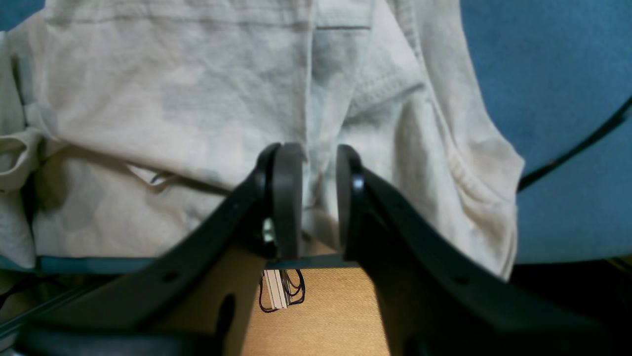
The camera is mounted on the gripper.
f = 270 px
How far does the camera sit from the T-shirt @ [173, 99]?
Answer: 14.1 centimeters
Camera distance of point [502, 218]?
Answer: 11.9 centimeters
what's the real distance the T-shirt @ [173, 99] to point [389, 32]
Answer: 11.2 centimeters
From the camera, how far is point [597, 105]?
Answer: 11.5 centimeters
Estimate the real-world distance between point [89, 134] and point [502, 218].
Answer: 21.4 centimeters
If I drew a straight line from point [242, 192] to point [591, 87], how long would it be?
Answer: 15.1 centimeters
